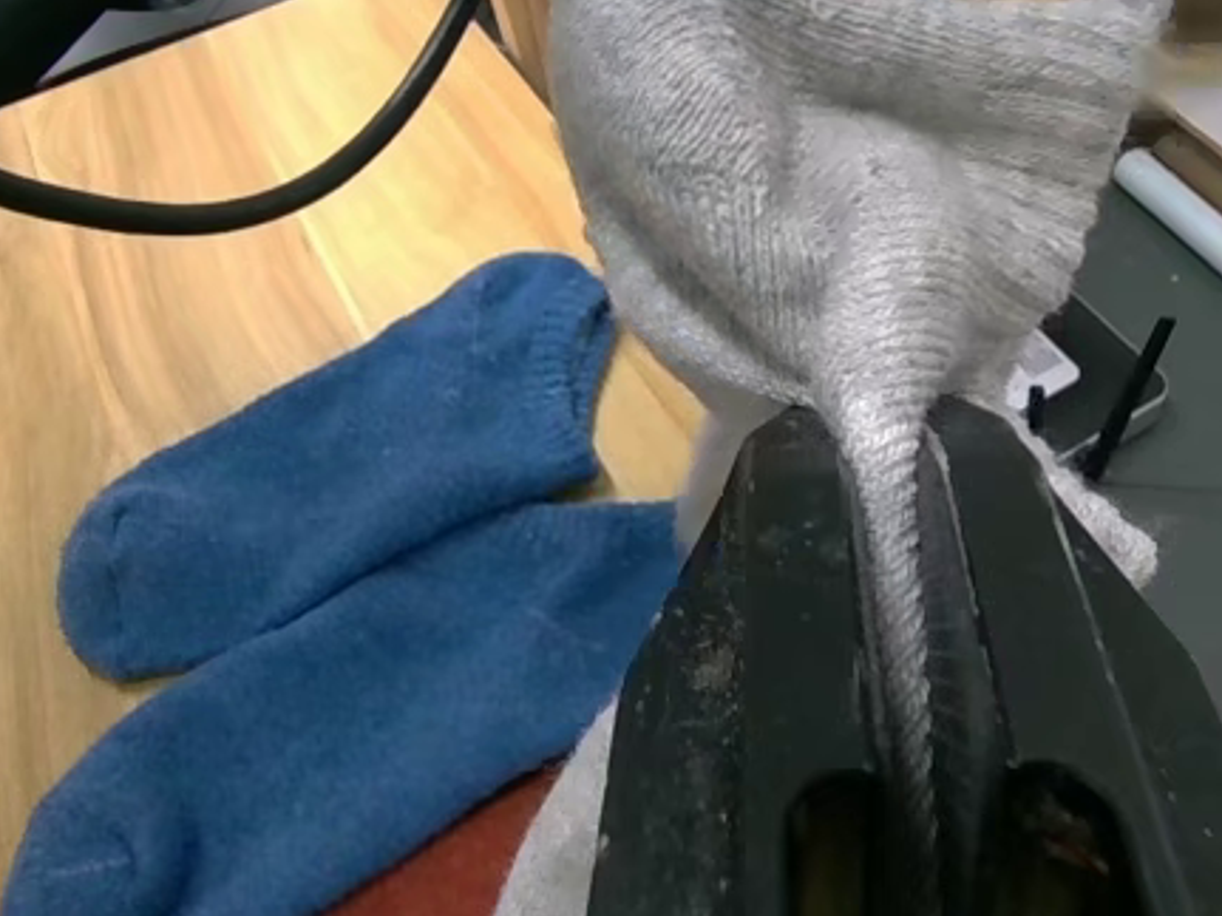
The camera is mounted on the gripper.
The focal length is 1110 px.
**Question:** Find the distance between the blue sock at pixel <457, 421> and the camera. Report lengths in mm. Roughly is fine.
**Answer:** 327 millimetres

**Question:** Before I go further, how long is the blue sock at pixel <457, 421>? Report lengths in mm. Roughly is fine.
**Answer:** 167 millimetres

